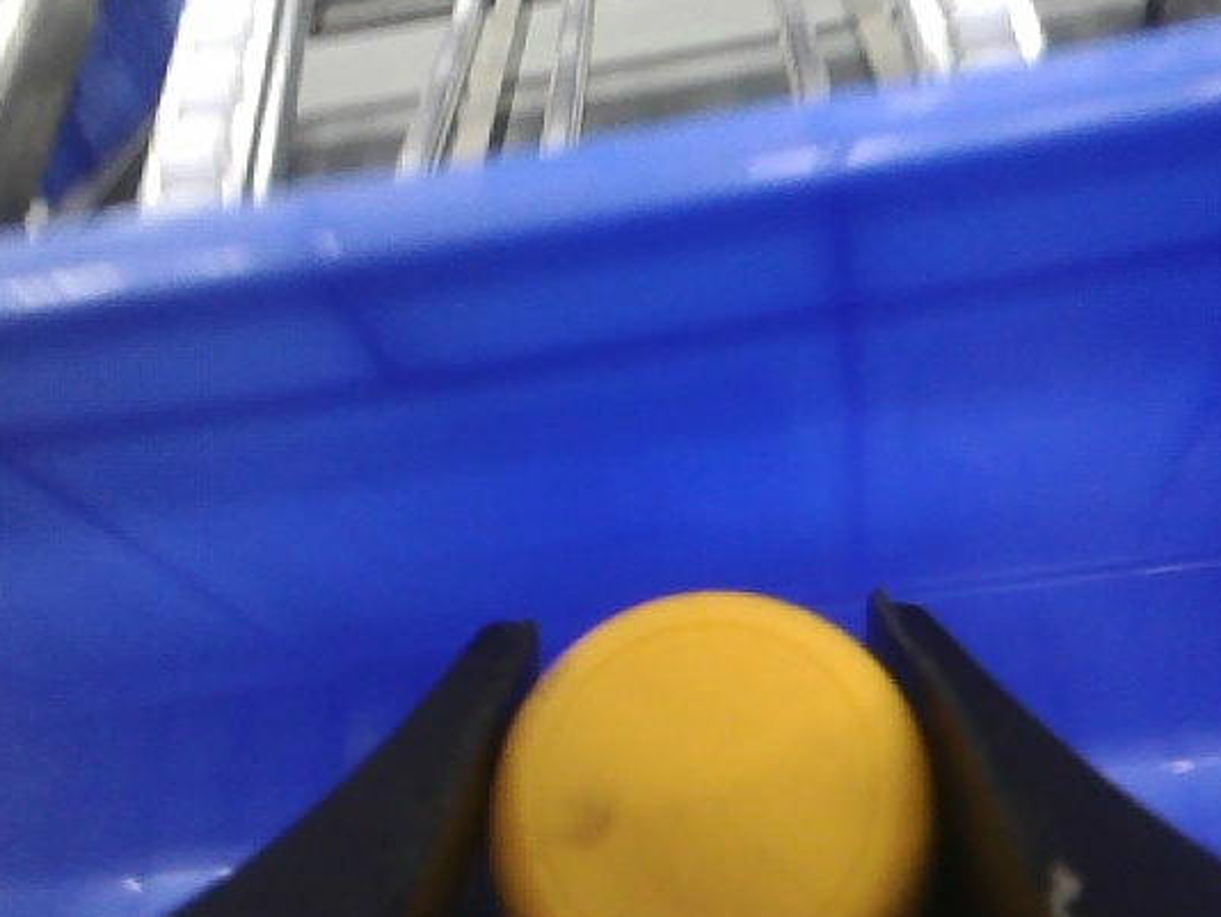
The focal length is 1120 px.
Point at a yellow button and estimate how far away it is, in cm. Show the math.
Position in the image: (716, 780)
Opposite edges: (499, 778), (929, 778)
Size in the image = 929 - 499 = 430 px
Real size ~ 3.4 cm
Depth = focal length * real size / size in the image = 1120 * 3.4 / 430 = 8.9 cm
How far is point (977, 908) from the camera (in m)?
0.080
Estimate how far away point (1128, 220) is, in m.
0.165
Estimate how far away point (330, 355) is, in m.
0.174
